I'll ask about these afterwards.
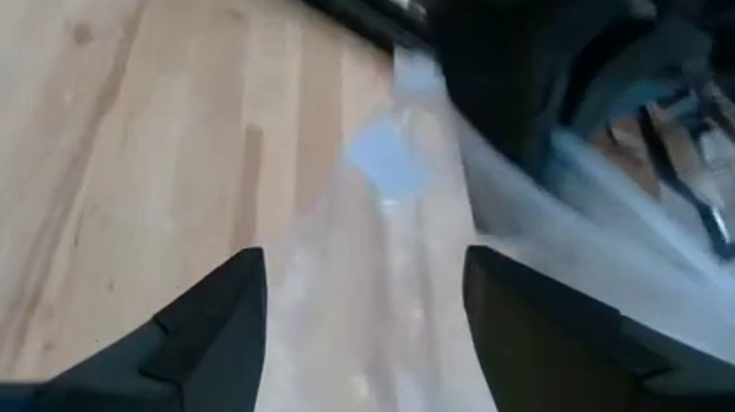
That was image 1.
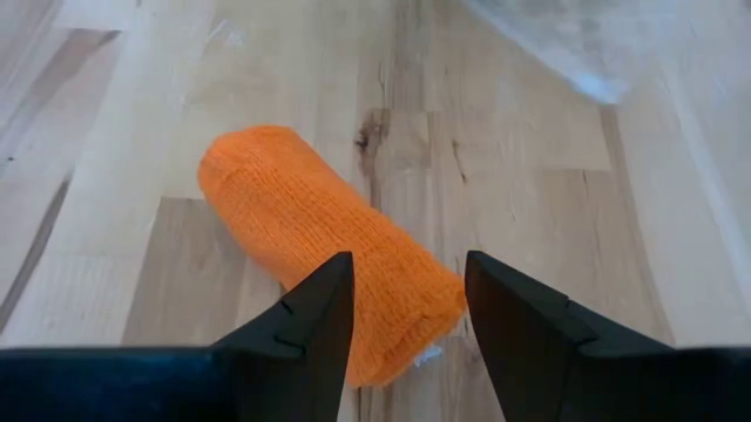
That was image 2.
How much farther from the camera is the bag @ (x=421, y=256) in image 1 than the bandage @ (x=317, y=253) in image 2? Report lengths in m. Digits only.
0.31

